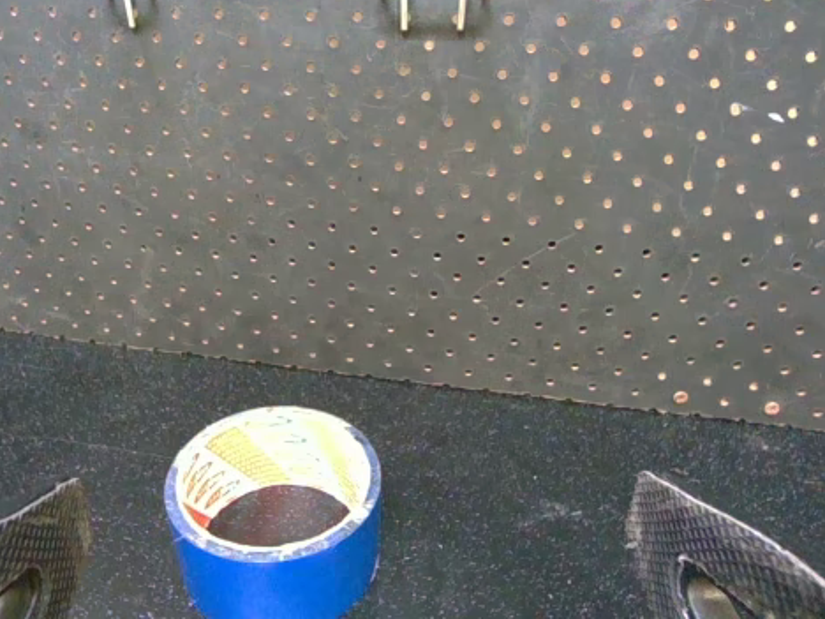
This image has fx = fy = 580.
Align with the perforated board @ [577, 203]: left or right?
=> right
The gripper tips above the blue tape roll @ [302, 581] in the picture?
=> Yes.
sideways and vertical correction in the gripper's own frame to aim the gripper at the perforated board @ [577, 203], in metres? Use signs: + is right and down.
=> 0.115, 0.026
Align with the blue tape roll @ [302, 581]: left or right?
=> left
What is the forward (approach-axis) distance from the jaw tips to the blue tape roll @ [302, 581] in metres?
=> 0.073
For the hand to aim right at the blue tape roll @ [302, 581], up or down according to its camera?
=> down
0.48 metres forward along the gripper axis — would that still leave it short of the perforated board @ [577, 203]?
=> No.
